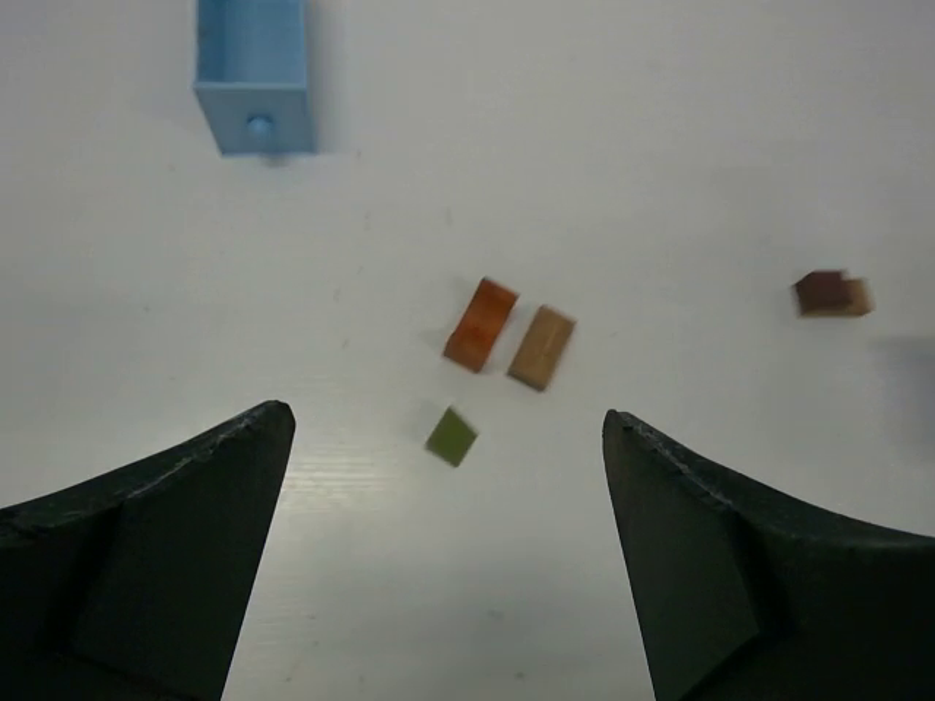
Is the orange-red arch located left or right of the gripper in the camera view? right
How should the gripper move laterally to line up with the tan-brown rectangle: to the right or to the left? right
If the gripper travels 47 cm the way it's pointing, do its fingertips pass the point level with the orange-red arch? yes
